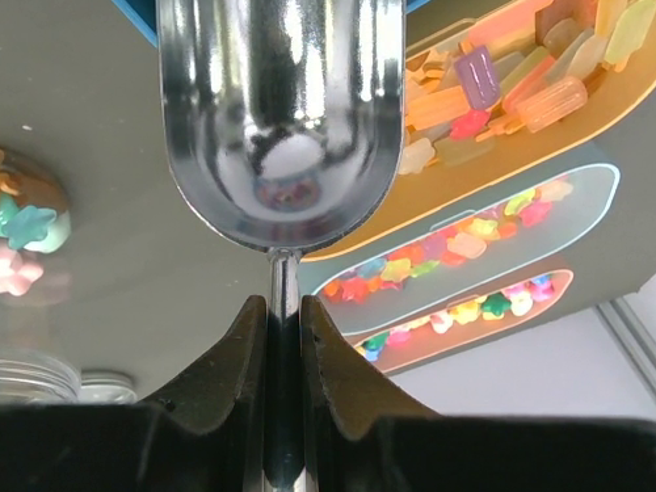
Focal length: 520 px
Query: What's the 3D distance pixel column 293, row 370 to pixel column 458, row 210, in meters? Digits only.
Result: 0.175
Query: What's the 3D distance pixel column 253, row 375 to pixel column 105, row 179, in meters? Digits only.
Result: 0.165
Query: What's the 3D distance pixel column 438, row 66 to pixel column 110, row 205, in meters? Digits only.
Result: 0.161
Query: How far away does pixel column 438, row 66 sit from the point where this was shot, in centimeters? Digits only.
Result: 21.6
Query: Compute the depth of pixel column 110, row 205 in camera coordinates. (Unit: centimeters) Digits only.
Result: 23.7
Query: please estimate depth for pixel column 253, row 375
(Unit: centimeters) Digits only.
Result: 9.1
